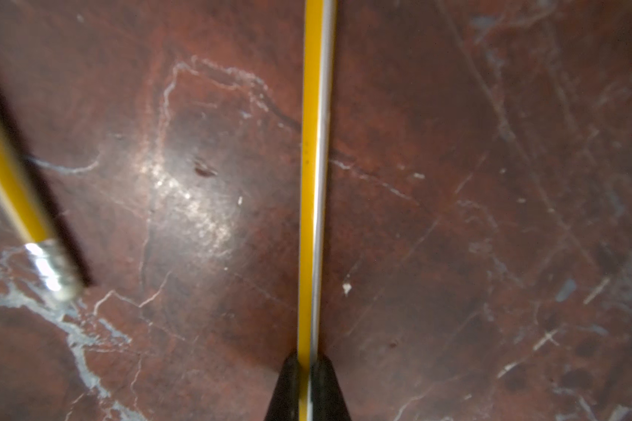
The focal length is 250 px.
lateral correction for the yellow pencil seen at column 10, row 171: Left: 8.3 centimetres
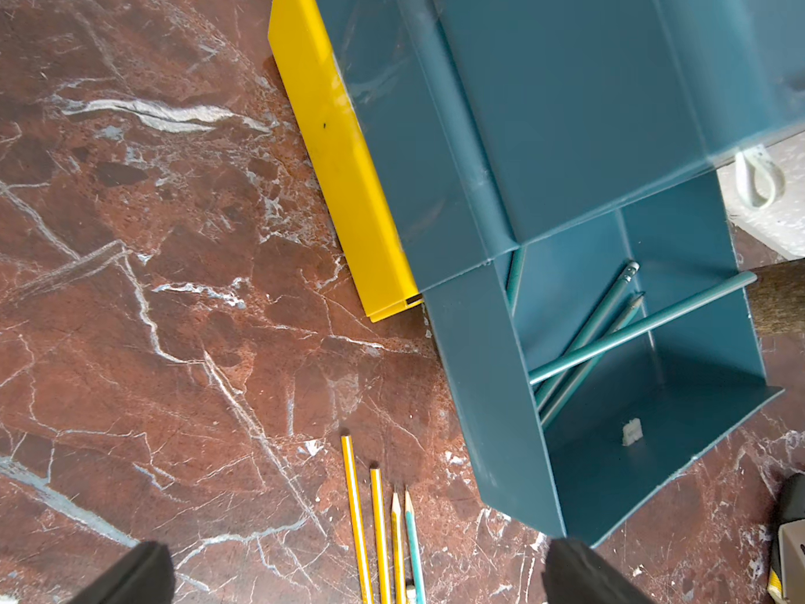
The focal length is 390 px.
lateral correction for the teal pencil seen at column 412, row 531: Right: 4.0 centimetres
